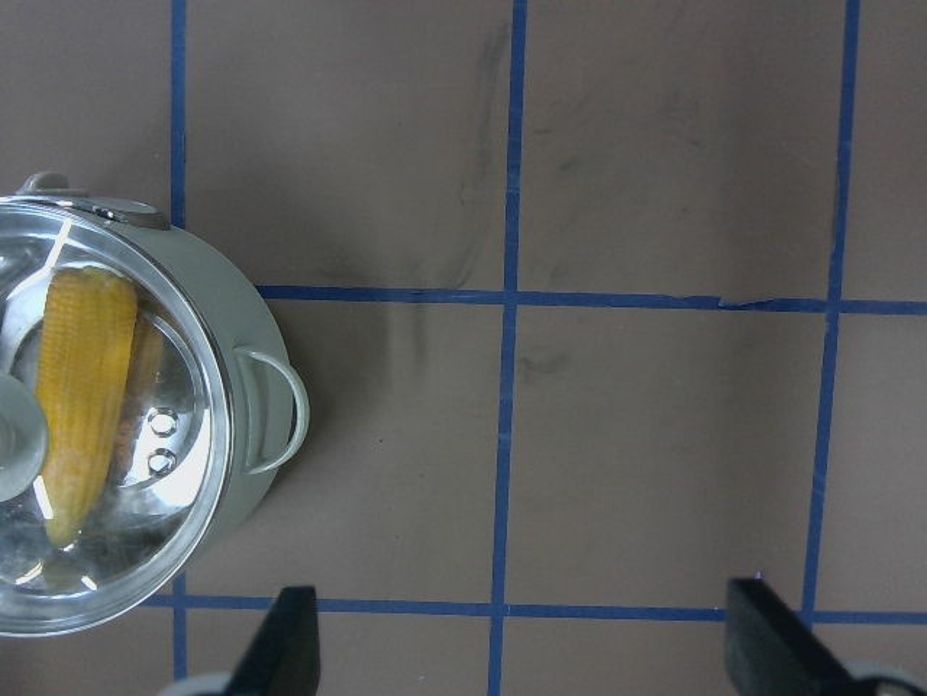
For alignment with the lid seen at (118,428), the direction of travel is left.
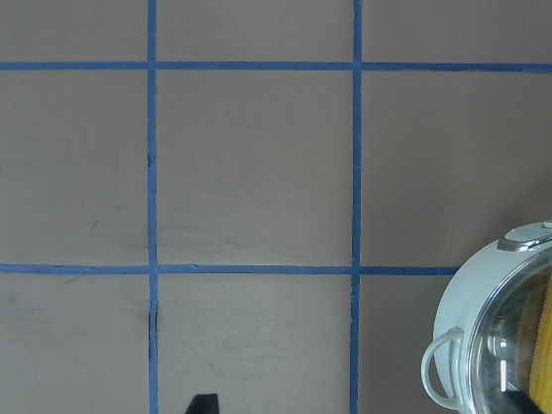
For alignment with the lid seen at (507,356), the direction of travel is right.
